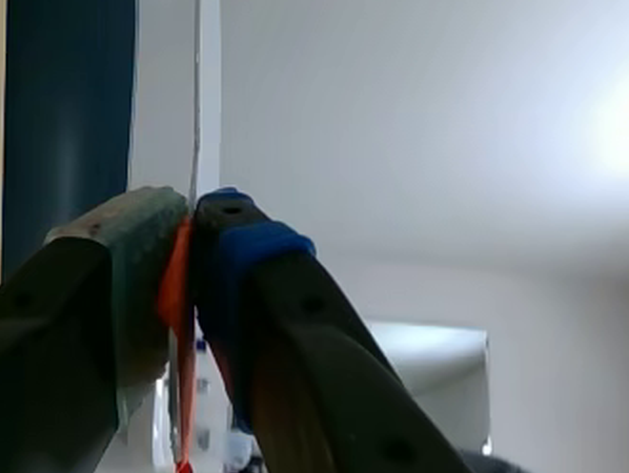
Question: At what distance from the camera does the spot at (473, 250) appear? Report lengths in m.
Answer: 2.50 metres

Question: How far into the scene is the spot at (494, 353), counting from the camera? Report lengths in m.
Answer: 2.58 metres

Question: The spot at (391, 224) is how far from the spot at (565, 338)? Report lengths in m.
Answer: 0.77 metres

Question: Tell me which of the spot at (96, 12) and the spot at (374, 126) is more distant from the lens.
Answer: the spot at (374, 126)

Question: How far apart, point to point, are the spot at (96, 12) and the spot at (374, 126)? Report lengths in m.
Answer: 1.31 metres

